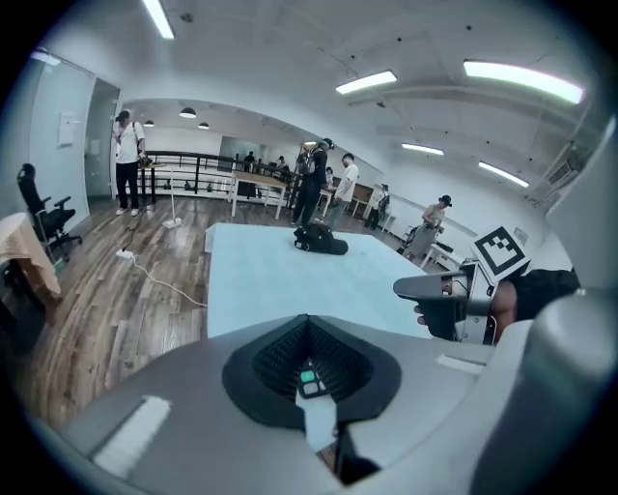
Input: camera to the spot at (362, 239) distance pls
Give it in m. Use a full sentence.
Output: In this image, the depth of the spot at (362, 239) is roughly 1.06 m.
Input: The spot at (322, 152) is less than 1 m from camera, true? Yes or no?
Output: No.
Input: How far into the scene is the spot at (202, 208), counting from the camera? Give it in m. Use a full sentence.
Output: The estimated depth of the spot at (202, 208) from the camera is 2.38 m.
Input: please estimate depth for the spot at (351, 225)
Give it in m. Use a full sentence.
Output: The spot at (351, 225) sits 4.37 m from the camera.
